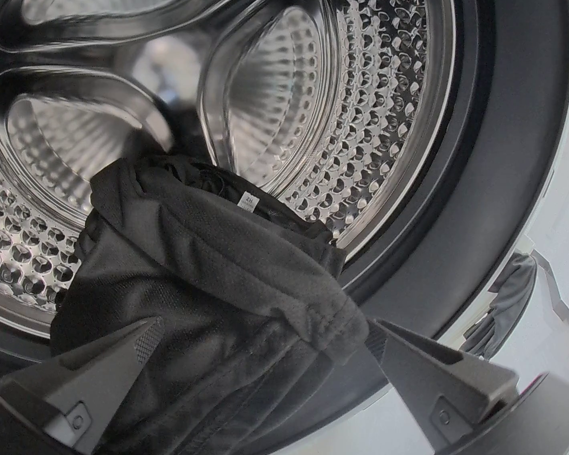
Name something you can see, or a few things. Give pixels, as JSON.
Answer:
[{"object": "steel drum", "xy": [111, 29]}, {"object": "dark door seal", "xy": [514, 146]}, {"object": "garment", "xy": [208, 259]}]

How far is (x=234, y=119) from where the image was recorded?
0.818 ft

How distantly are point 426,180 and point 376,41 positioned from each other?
222 millimetres

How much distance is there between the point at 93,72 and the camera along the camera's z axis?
0.408ft

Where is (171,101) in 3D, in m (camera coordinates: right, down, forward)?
(-0.122, -0.140, 0.185)

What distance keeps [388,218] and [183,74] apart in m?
0.241

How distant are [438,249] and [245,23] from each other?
0.945 ft

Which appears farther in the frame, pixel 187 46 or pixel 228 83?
pixel 228 83

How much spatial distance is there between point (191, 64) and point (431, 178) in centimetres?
24.6

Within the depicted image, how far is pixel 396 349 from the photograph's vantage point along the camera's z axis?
0.074 m

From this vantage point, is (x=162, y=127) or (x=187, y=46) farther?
(x=162, y=127)

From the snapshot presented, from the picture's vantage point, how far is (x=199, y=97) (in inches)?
7.75

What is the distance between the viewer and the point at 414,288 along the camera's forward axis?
0.377 feet

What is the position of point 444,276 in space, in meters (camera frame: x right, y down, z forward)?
(0.093, 0.029, 0.105)

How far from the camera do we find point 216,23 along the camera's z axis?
6.10 inches

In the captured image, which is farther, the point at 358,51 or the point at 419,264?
the point at 358,51

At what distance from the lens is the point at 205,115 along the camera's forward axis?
0.699 feet

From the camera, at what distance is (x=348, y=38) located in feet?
0.719
